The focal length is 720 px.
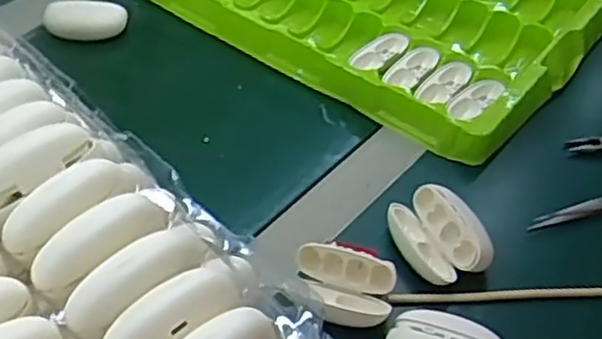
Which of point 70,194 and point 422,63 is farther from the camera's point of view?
point 422,63

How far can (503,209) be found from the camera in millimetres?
502

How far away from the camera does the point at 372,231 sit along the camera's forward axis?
0.500m

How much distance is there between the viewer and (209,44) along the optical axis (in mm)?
644

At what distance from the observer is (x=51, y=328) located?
33.5cm

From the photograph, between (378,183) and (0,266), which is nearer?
(0,266)

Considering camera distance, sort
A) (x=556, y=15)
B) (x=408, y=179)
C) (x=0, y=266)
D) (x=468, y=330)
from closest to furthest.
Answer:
(x=0, y=266) < (x=468, y=330) < (x=408, y=179) < (x=556, y=15)

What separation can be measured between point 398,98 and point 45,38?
1.026 feet

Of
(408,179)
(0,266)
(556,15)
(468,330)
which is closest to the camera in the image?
(0,266)

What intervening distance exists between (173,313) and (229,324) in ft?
0.100

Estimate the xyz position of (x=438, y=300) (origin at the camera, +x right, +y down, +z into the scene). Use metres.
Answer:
(0.088, 0.084, 0.456)

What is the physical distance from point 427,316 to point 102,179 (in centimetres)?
20.2

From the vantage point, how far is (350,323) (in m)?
0.429

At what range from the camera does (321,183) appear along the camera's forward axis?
1.720 ft

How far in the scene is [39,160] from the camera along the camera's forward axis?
0.393 metres

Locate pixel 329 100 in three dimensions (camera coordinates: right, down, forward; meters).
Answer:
(0.023, -0.057, 0.595)

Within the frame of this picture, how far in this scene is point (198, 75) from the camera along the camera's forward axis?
0.615 m

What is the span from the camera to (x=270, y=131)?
58.3 cm

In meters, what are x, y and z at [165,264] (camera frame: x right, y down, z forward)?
(-0.064, 0.045, 0.344)

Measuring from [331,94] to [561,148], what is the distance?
0.613 feet

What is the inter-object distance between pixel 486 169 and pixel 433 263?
11.1 cm

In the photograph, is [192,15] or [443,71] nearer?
[443,71]

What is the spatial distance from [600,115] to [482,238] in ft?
0.642
